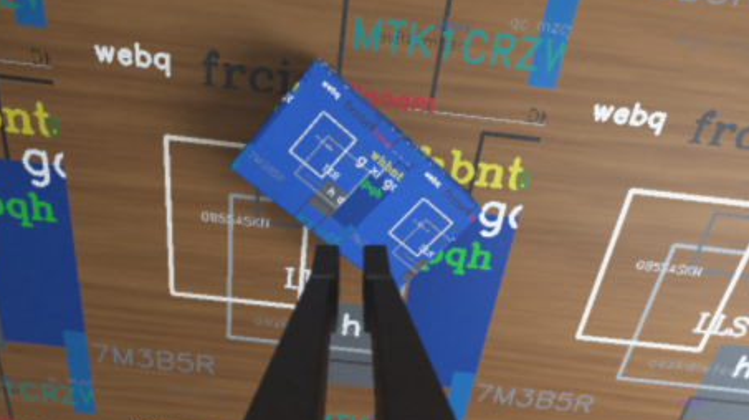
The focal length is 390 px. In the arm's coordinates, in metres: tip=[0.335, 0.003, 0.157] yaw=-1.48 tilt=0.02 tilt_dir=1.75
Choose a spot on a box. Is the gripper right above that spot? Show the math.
Box: at (354, 176)
Going straight down, the gripper lands at: (354, 188)
Error right in the picture ~ 0.001 m
Error up in the picture ~ 0.006 m
Picture right, in the arm's axes = (cos(yaw), sin(yaw)) = (cos(-1.48), sin(-1.48)) = (0.091, -0.996)
Picture up, in the arm's axes = (-sin(yaw), cos(yaw)) = (0.996, 0.091)
Move = error right * picture right + error up * picture up = 0.001 * (0.091, -0.996) + 0.006 * (0.996, 0.091) = (0.006, 0.000) m
New position = tip + move = (0.335, 0.003) + (0.006, 0.000) = (0.341, 0.003) m
Length of the move = sqrt(0.006**2 + 0.000**2) = 0.006 m
Lined up (within 0.02 m)? 0.006 < 0.02, so yes
